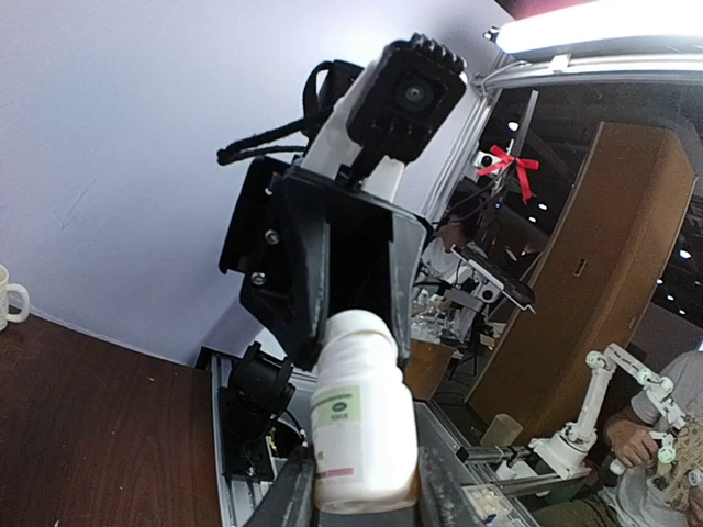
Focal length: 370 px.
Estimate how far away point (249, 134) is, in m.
0.576
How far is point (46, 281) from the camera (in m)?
0.511
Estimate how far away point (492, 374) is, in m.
2.865
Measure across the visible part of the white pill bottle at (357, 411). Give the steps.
Physical size ≈ 2.7 cm
Edges: (312, 413), (413, 409)
Apparent size = √((413 - 312)² + (413 - 409)²) = 101 px
